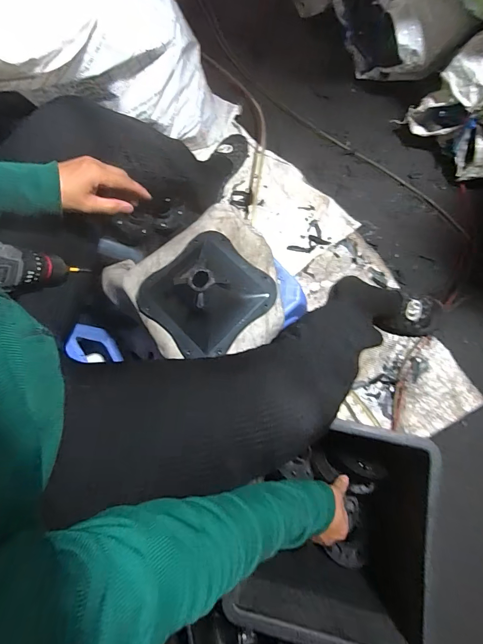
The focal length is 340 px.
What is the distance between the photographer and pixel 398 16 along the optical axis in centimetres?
75.3

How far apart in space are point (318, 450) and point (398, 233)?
56.9 cm

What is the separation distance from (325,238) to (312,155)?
280 mm

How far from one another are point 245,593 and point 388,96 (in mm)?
1233

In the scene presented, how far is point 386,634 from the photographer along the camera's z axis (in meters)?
0.52

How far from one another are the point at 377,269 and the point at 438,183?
0.33m

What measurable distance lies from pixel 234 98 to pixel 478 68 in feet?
2.14

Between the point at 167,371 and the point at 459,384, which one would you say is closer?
the point at 167,371

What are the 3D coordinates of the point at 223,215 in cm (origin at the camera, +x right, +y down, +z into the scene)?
(-3.2, -20.5, 61.5)

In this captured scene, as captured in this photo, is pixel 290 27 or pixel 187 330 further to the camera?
pixel 290 27

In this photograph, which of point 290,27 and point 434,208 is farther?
point 290,27

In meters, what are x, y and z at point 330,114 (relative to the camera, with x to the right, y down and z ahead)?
(0.281, -0.659, 0.973)

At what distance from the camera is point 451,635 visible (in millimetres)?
720

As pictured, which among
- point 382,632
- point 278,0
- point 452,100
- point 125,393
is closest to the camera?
point 125,393

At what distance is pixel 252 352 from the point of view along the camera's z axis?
0.47 m

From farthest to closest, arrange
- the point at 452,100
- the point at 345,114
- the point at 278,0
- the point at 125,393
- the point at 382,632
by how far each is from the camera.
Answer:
the point at 278,0, the point at 345,114, the point at 452,100, the point at 382,632, the point at 125,393

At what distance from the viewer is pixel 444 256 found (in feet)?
2.75

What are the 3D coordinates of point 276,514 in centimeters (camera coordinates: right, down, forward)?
(4.3, 21.8, 44.9)

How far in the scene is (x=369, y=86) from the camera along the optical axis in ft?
3.14

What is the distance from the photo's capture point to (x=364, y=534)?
2.186 feet

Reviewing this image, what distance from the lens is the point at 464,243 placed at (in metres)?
0.84

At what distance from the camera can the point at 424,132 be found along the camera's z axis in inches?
33.74

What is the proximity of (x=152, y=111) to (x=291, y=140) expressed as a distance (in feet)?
1.40
